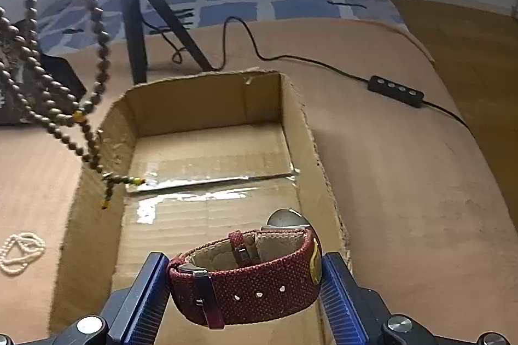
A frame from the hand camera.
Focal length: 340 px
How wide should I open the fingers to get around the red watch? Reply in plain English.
From the image, the width of the red watch is estimated at 5 centimetres.

